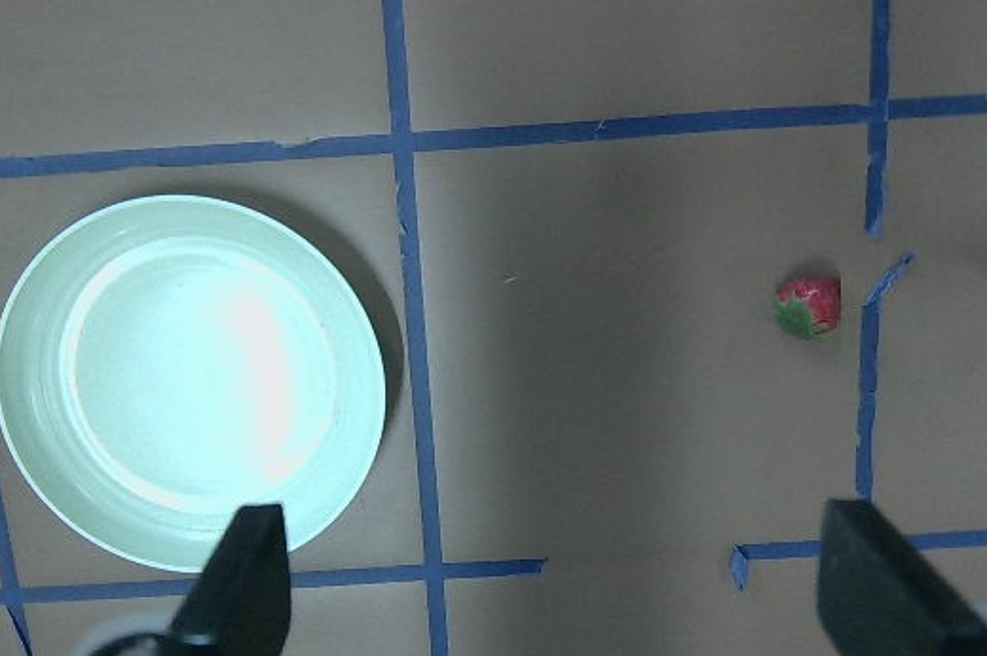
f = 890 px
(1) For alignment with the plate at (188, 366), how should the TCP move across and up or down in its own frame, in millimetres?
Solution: left 176 millimetres; down 54 millimetres
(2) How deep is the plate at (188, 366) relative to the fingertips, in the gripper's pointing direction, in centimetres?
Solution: 29.9 centimetres
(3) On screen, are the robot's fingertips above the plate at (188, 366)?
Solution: no
